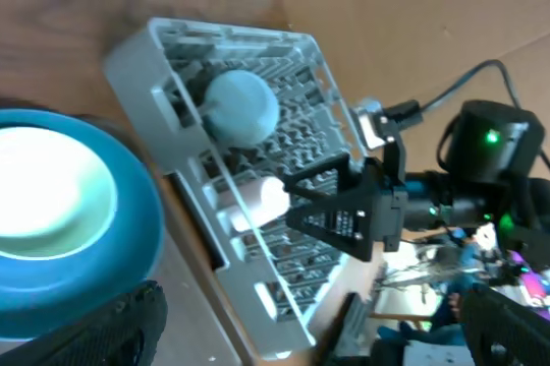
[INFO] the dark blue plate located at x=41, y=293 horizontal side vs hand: left
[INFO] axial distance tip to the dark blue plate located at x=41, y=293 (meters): 0.15
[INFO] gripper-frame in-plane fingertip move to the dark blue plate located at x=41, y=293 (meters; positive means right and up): -0.25, -0.15
